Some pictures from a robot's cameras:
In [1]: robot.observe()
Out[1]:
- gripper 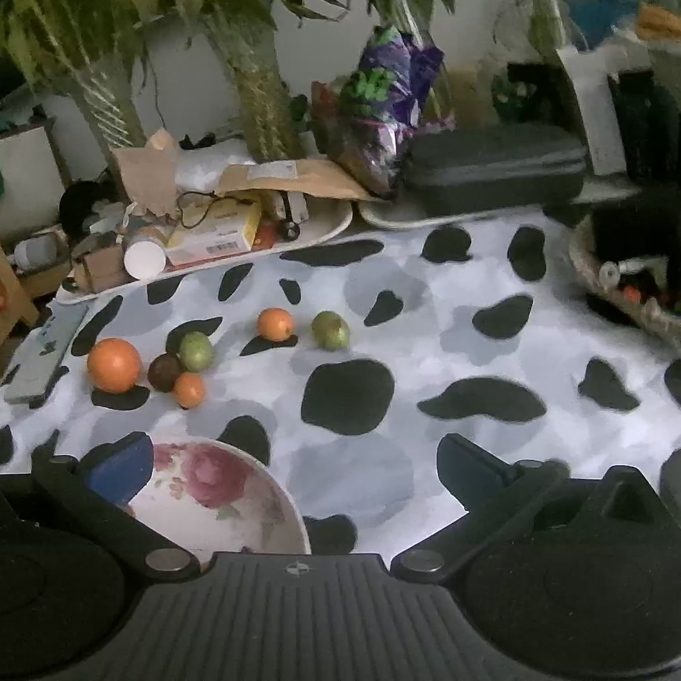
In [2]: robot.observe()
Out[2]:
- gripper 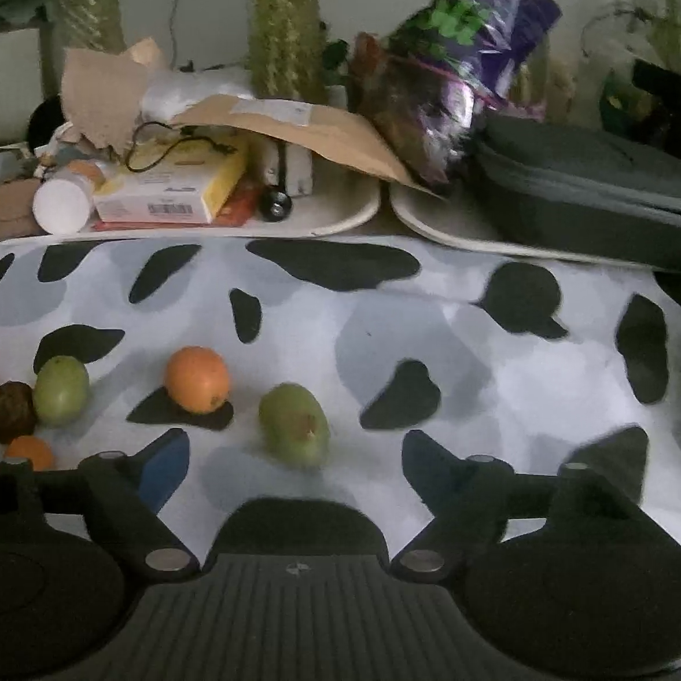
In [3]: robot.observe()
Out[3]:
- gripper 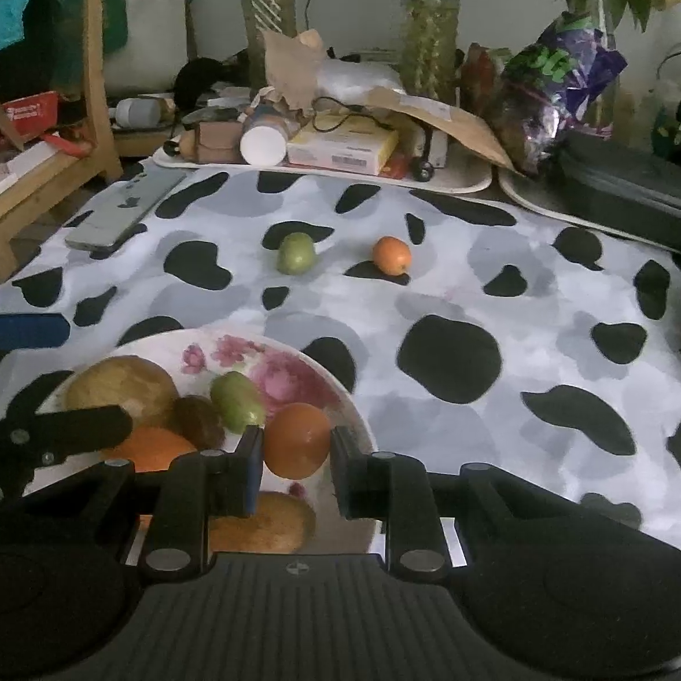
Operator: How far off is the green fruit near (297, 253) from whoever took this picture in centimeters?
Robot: approx. 33.6 centimetres
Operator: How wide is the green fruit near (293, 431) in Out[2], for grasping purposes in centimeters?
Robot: approx. 2.8 centimetres
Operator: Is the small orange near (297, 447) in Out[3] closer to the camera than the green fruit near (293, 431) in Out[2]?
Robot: yes
